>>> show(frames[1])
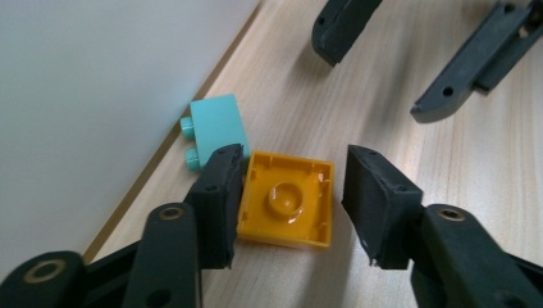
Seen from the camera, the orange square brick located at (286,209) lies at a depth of 94 millimetres.
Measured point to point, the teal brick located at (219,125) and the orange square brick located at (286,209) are 43 millimetres apart.
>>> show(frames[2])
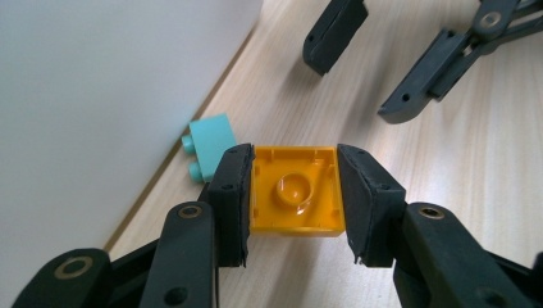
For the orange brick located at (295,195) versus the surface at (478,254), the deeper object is the orange brick located at (295,195).
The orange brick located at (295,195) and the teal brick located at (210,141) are 60 millimetres apart.
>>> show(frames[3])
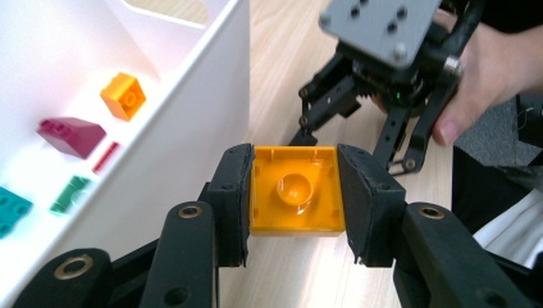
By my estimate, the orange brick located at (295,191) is 90 millimetres from the camera.
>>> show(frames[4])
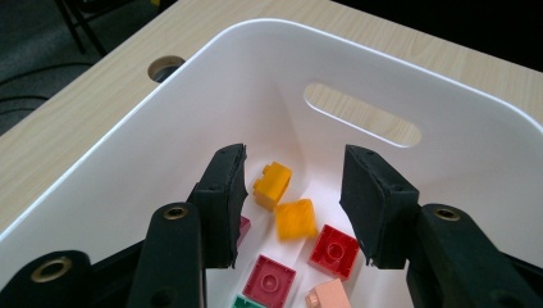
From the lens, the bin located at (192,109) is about 165 millimetres away.
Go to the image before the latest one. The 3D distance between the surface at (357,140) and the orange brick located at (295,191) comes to 207 millimetres.
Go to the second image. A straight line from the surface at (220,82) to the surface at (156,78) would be 68 millimetres long.
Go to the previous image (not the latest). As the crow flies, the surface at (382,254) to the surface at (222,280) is 163 millimetres.
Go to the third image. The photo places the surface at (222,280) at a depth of 207 millimetres.
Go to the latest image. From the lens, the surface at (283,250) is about 237 millimetres away.
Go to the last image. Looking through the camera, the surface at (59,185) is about 108 millimetres away.
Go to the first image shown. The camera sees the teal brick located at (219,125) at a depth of 112 millimetres.
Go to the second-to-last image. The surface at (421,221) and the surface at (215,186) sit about 50 millimetres from each other.
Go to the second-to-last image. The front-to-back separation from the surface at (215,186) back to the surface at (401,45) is 50 millimetres.
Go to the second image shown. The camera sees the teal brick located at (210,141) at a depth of 132 millimetres.
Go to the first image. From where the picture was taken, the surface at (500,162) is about 124 millimetres away.
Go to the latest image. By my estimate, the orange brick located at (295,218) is 232 millimetres from the camera.
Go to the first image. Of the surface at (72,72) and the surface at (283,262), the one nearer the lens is the surface at (72,72).
